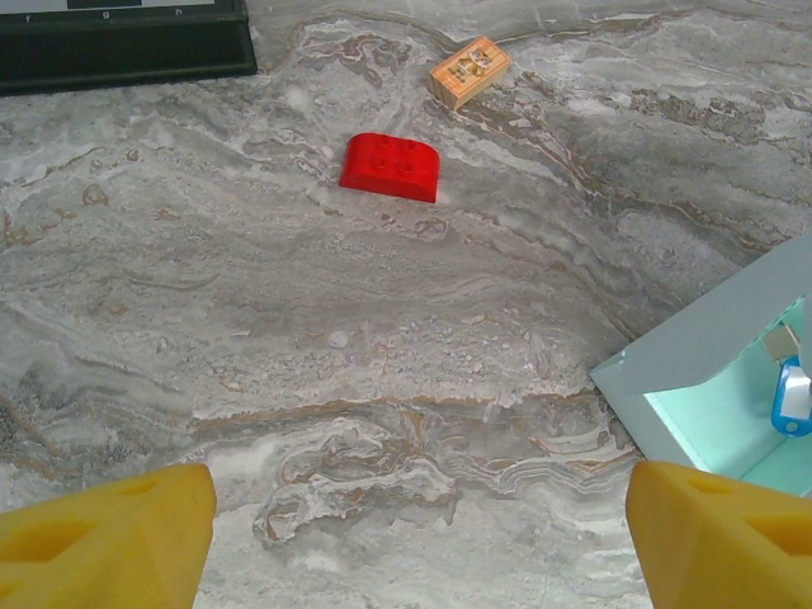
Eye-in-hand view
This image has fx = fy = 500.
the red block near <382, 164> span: 2 inches
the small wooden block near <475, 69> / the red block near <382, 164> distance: 4 inches
